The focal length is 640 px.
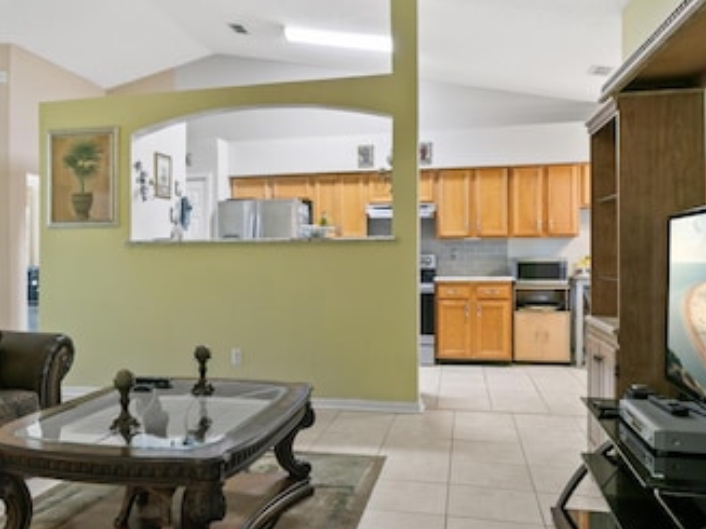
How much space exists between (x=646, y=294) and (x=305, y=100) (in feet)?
9.11

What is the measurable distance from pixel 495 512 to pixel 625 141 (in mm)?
1771

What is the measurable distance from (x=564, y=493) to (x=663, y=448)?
38.0 inches

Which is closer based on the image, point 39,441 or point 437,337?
point 39,441

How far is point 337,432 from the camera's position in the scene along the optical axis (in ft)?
13.7

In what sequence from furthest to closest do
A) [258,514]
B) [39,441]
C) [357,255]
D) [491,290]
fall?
[491,290] → [357,255] → [258,514] → [39,441]

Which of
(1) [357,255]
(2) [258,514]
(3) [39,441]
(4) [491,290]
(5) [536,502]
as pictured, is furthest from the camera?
(4) [491,290]

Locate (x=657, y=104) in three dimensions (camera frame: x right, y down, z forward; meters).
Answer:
(1.36, -0.73, 2.98)

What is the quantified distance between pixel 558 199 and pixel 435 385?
261cm

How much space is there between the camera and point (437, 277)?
719 centimetres

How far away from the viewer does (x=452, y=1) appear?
467 centimetres

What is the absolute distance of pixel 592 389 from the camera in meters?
3.63

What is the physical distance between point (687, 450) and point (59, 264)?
4.66m

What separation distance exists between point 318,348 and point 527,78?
356 cm

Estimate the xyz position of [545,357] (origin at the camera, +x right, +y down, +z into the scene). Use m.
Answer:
(1.94, 0.93, 6.87)

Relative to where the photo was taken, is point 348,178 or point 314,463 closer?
point 314,463

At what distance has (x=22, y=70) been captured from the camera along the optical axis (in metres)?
6.07

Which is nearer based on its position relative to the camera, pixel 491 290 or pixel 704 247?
pixel 704 247

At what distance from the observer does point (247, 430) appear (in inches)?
92.0

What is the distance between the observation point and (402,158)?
467 centimetres

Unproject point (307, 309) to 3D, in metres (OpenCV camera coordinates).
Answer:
(-0.36, 0.33, 4.81)

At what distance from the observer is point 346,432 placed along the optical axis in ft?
13.7

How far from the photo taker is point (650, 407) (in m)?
2.40
